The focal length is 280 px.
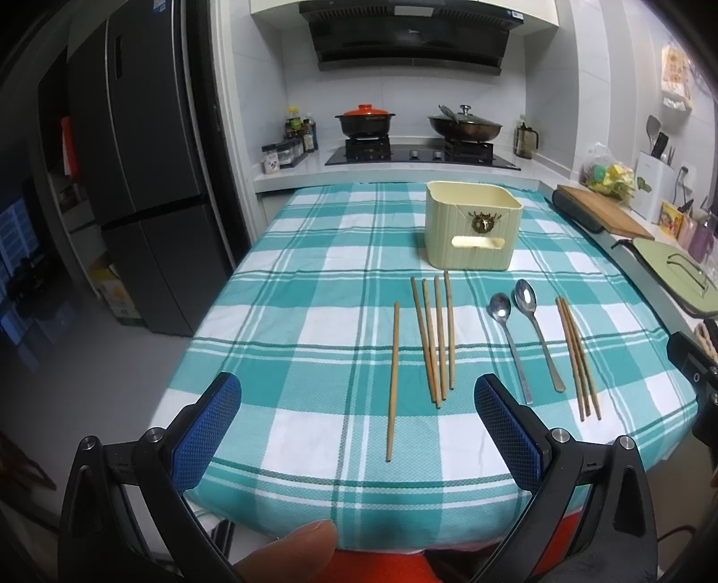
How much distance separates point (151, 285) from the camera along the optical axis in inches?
45.96

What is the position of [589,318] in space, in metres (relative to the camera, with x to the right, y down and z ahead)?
(0.388, 0.035, 0.341)

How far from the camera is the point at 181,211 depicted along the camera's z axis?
892 mm

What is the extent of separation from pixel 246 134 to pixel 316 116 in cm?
57.1

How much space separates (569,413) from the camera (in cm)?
23.3

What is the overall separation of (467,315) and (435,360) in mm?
101

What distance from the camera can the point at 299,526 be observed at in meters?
0.18

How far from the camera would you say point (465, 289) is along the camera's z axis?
1.387 ft

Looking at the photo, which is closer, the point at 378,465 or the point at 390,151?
the point at 378,465

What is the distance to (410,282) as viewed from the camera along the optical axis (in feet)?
1.48

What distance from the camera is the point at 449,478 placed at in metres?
0.21

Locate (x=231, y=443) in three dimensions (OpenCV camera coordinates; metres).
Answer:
(-0.135, 0.157, 0.248)

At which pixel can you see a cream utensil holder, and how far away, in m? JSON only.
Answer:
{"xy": [474, 233], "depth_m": 0.417}

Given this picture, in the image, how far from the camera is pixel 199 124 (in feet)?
2.20

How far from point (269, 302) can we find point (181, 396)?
207mm

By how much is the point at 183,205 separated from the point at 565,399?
1.23m

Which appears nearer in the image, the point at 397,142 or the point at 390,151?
the point at 390,151

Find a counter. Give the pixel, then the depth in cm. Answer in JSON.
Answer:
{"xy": [313, 331], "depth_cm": 37.8}

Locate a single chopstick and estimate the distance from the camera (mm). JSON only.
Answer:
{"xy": [393, 382], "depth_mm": 300}

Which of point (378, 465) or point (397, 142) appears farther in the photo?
point (397, 142)
